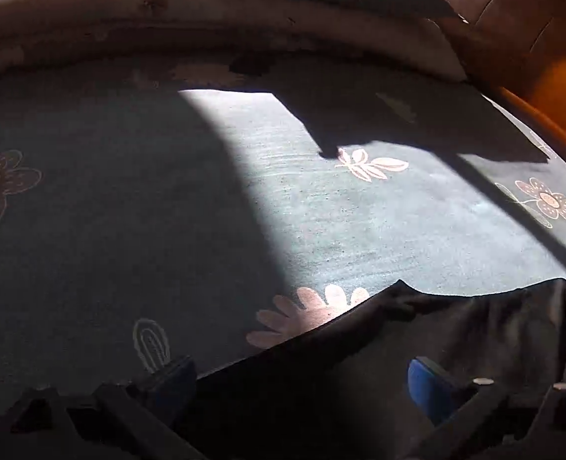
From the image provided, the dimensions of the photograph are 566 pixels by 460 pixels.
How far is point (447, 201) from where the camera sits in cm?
49.3

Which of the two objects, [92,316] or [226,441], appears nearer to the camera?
[226,441]

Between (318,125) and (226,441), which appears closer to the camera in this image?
(226,441)

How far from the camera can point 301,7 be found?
0.80 meters

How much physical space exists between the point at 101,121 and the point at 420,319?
51.4cm

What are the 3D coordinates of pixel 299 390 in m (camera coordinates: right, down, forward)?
(0.011, 0.118, 0.255)

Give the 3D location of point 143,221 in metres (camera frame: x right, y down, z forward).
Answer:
(-0.143, -0.012, 0.364)

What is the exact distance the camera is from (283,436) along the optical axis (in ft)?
0.74

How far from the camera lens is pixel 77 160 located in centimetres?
42.5

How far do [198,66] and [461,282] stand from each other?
65.1 cm

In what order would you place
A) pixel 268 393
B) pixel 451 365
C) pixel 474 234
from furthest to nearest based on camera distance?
pixel 474 234 > pixel 451 365 > pixel 268 393

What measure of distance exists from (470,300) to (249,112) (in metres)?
0.44

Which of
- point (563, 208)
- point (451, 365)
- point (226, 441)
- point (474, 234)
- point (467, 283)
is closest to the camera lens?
point (226, 441)

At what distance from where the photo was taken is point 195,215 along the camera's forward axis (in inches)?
15.15

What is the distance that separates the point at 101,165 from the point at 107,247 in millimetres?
147

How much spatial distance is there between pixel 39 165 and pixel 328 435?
46.1 cm

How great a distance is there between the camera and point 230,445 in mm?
216

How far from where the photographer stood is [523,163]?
685mm

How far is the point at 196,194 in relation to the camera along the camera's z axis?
410 millimetres

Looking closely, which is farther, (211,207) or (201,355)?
(211,207)

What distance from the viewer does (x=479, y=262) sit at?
15.90 inches

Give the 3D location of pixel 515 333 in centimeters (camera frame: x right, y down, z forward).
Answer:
(23.8, 10.0, 31.5)

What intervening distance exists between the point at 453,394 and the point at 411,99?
82.4 centimetres
